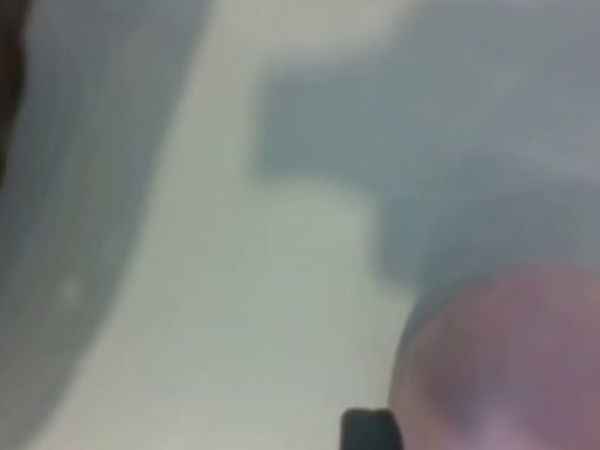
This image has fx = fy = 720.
1. Depth of pixel (253,9) from the viewer? I need it in cm.
17.7 centimeters
2. what depth is pixel (316,365) at
I need it in cm.
18.3 centimeters
3. What's the camera's distance to pixel (393,74)? I need it in cm.
17.8 centimeters
4. Now find how far pixel (207,415) is from pixel (316,365). I need it in cm.
3.2 centimeters
5. Pixel (284,425) is how far from pixel (253,9)? I need it in cm.
10.6 centimeters
